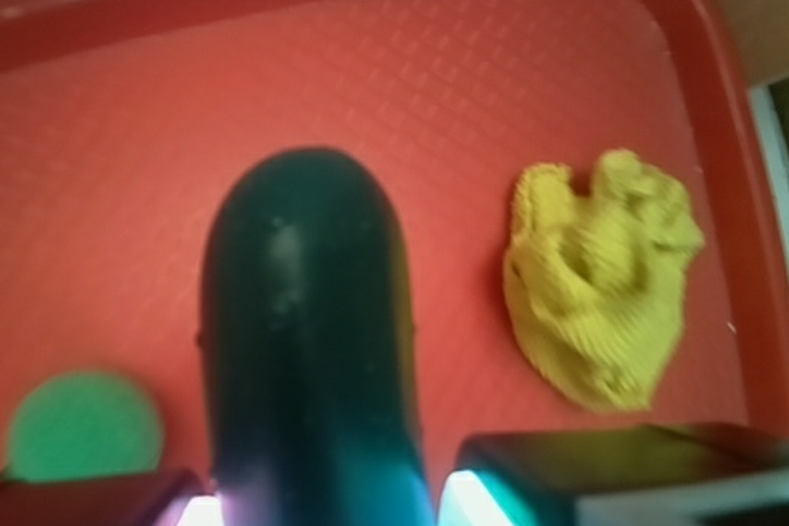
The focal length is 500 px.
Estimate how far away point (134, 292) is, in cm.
15.1
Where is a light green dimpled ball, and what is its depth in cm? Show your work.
Pixel: (87, 424)
Edge pixels: (10, 429), (160, 419)
Size in the image = sqrt((160 - 10)^2 + (429 - 419)^2) = 150 px
True size ≈ 3.7 cm
Depth = focal length * true size / size in the image = 500 * 3.7 / 150 = 12.3 cm
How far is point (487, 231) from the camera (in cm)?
16.8
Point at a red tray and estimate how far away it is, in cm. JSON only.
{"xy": [70, 117], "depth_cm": 14.5}
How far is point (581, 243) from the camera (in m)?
0.124
